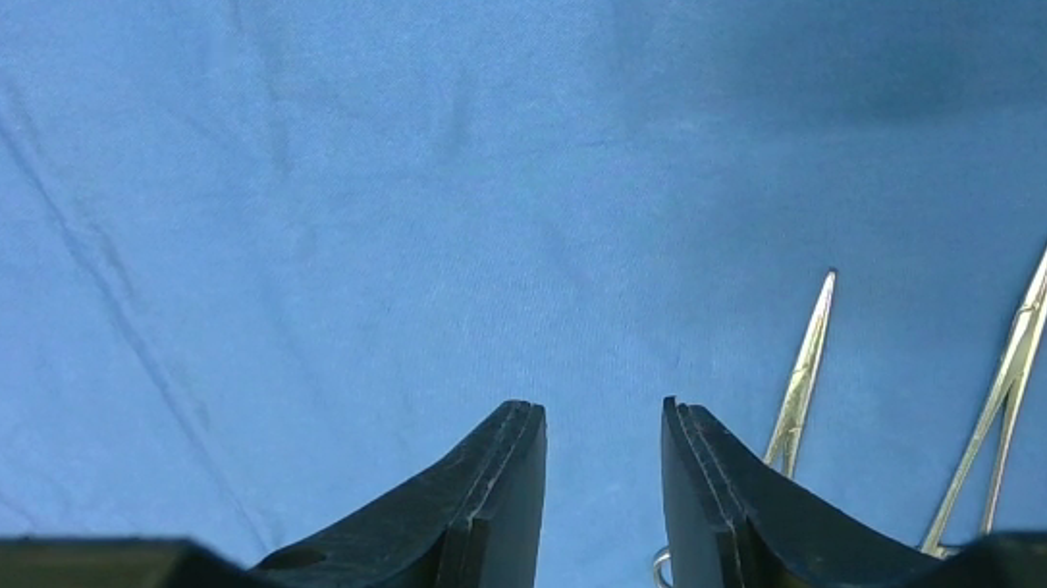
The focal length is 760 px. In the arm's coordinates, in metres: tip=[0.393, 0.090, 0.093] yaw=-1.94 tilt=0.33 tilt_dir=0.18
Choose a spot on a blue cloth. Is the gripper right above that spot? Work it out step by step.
Blue cloth: pixel (382, 145)
Spot straight below the gripper: (644, 219)
Error right in the picture ≈ -0.076 m
Error up in the picture ≈ 0.018 m
Picture right, in the arm's axes = (cos(yaw), sin(yaw)) = (cos(-1.94), sin(-1.94)) = (-0.361, -0.933)
Picture up, in the arm's axes = (-sin(yaw), cos(yaw)) = (0.933, -0.361)
Move = error right × picture right + error up × picture up = -0.076 × (-0.361, -0.933) + 0.018 × (0.933, -0.361) = (0.044, 0.064) m
New position = tip + move = (0.393, 0.090) + (0.044, 0.064) = (0.437, 0.154) m
Length of the move = √(0.044² + 0.064²) = 0.078 m
Lined up (within 0.02 m)? 0.078 ≥ 0.02, so no
